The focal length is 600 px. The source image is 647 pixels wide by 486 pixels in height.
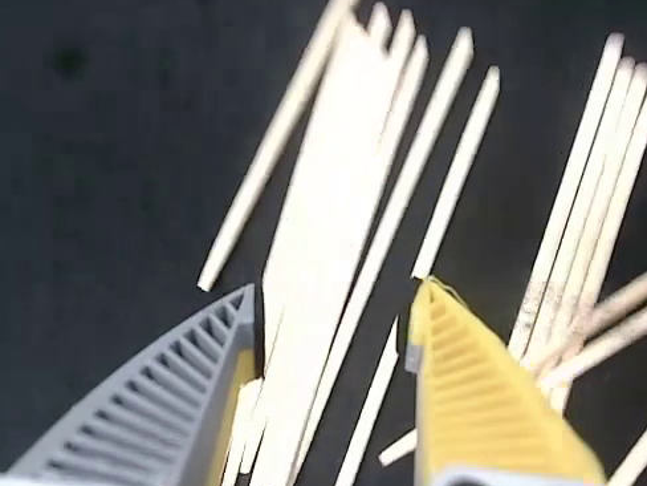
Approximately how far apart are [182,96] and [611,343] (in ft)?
0.631

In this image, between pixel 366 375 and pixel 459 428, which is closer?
pixel 459 428

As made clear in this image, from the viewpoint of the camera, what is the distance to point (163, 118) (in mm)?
255

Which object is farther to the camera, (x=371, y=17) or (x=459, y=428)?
(x=371, y=17)

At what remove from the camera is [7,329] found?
0.840 ft

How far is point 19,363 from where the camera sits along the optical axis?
9.98 inches

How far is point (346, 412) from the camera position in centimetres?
22.9

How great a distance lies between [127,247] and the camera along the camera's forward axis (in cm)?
24.9

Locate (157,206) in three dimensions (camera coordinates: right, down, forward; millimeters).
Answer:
(-70, -15, 249)

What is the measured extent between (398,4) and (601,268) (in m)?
0.130

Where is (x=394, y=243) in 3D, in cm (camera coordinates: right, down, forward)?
(2.7, 0.0, 23.4)

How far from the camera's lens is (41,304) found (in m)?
0.254

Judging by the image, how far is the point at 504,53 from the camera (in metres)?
0.239

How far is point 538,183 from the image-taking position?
229 millimetres

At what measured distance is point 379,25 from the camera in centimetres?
24.5

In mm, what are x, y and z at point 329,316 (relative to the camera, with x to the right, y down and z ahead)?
(2, 28, 230)

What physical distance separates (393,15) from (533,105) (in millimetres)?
67

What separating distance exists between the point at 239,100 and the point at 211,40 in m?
0.032

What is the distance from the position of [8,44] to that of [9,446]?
7.10 inches

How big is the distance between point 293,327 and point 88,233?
0.098 meters
